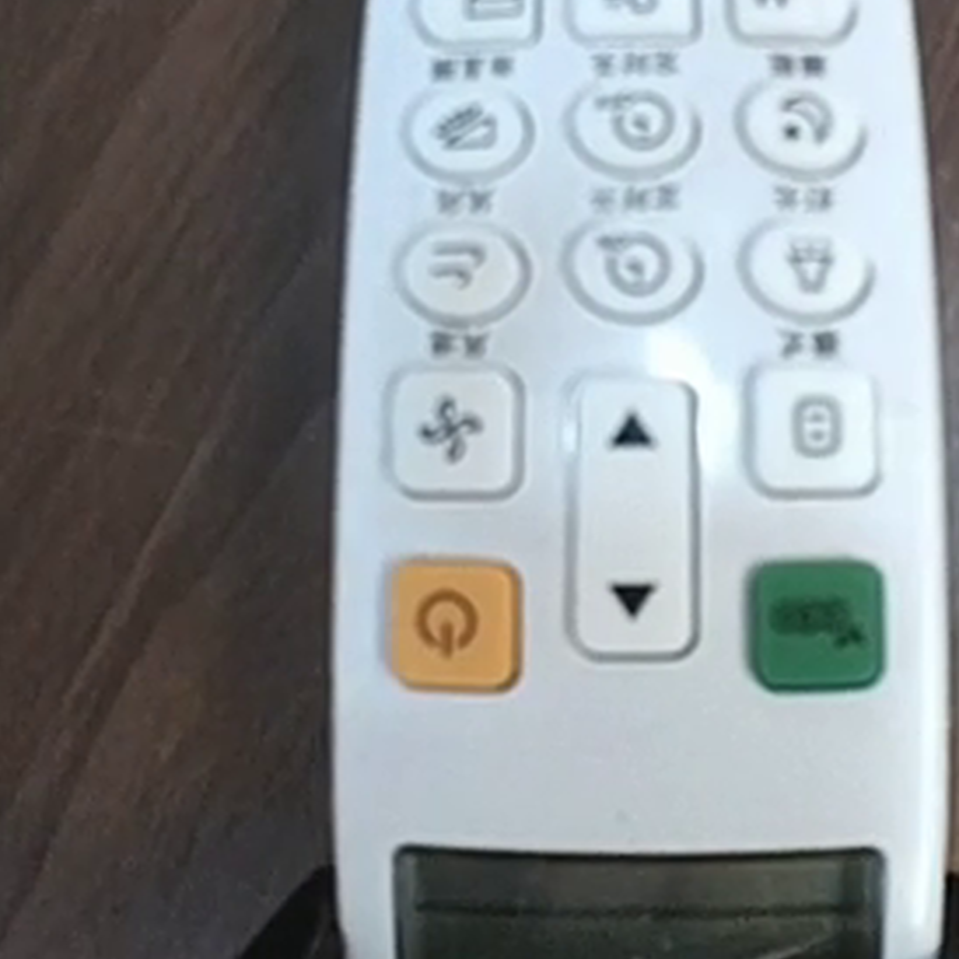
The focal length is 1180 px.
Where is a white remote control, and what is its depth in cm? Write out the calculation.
Position in the image: (638, 617)
Edges: (341, 434), (939, 434)
Span in pixels = 939 - 341 = 598 px
Physical span ≈ 4.5 cm
Distance from the camera = focal length × physical span / span in pixels = 1180 × 4.5 / 598 = 8.9 cm
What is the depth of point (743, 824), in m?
0.078
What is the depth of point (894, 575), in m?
0.081
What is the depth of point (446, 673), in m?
0.081
